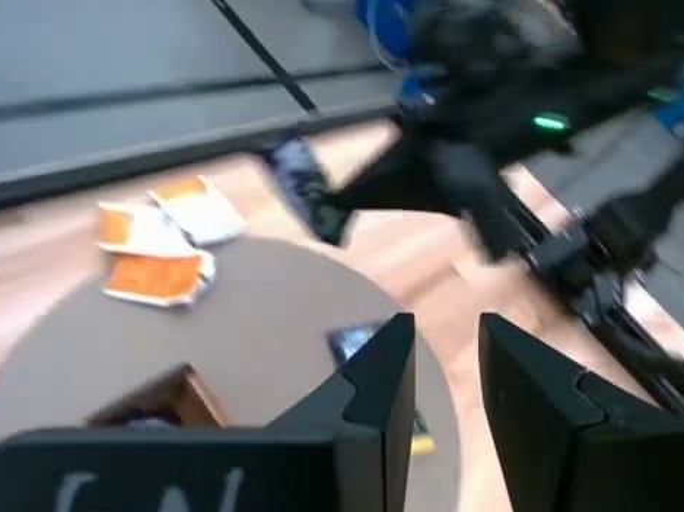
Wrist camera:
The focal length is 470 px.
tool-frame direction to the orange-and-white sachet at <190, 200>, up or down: Down.
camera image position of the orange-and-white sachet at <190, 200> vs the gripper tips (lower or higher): Higher.
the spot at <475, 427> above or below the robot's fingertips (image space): Below.
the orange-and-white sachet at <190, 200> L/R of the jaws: Left.
